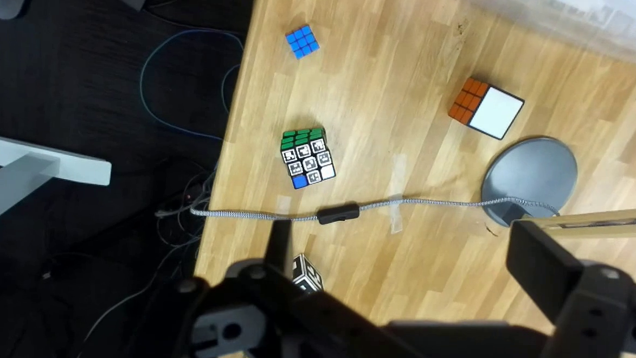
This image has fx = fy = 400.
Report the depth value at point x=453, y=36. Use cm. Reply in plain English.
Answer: Measured from the camera, point x=453, y=36 is 50.2 centimeters away.
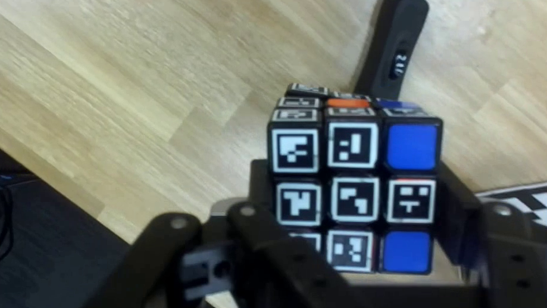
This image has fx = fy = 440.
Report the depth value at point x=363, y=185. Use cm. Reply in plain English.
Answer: Measured from the camera, point x=363, y=185 is 14.0 centimeters away.
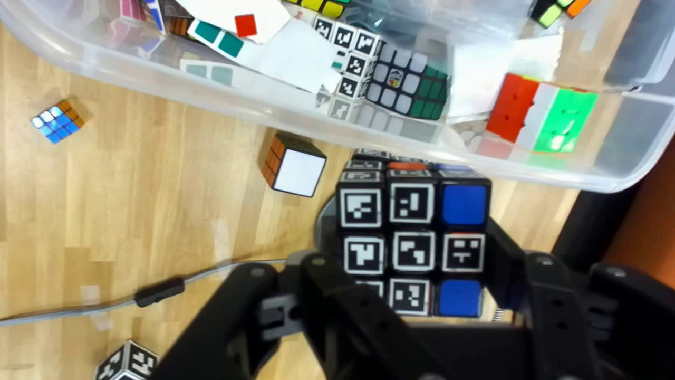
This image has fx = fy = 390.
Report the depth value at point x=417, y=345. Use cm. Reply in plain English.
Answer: Measured from the camera, point x=417, y=345 is 7.8 centimeters away.
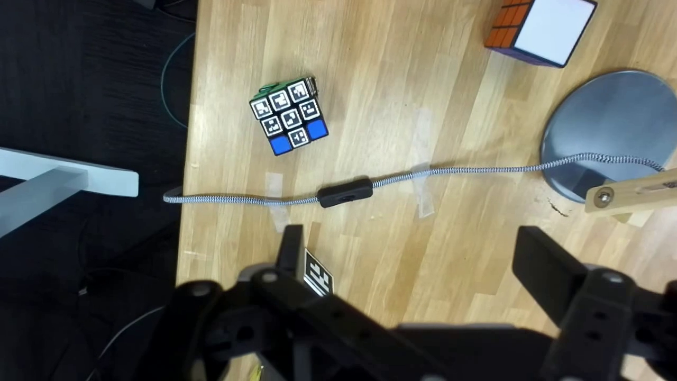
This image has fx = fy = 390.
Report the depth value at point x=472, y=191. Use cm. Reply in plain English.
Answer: Measured from the camera, point x=472, y=191 is 43.9 centimeters away.
